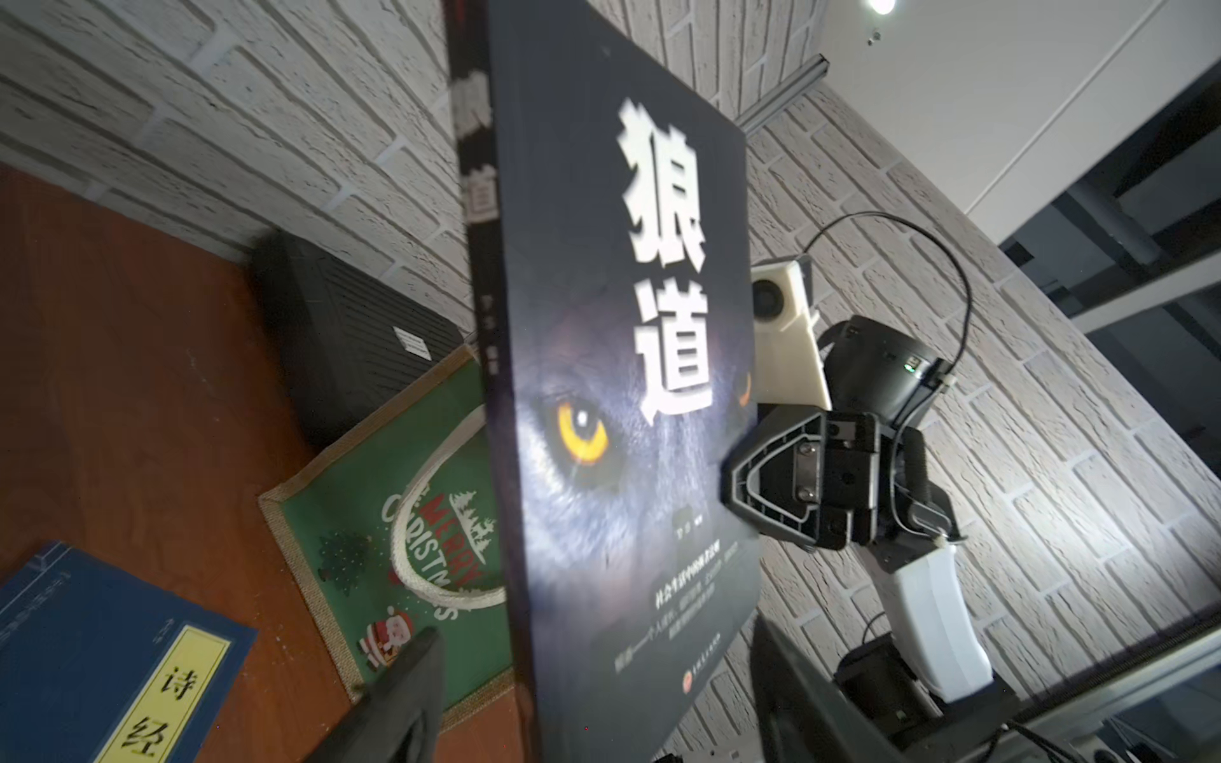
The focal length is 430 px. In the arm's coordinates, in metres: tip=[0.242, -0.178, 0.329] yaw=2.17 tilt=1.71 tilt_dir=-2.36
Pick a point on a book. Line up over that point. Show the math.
Book: pixel (121, 663)
Spot straight below the gripper: below the picture
Error right in the picture ~ -0.069 m
Error up in the picture ~ 0.131 m
Picture right, in the arm's axes = (cos(yaw), sin(yaw)) = (cos(2.17), sin(2.17)) = (-0.564, 0.826)
Picture up, in the arm's axes = (-sin(yaw), cos(yaw)) = (-0.826, -0.564)
Move = error right * picture right + error up * picture up = -0.069 * (-0.564, 0.826) + 0.131 * (-0.826, -0.564) = (-0.069, -0.131) m
New position = tip + move = (0.242, -0.178) + (-0.069, -0.131) = (0.173, -0.309) m
Distance to move = sqrt((-0.069)**2 + (-0.131)**2) = 0.148 m
Lined up before moving (within 0.02 m)? 0.148 >= 0.02, so no
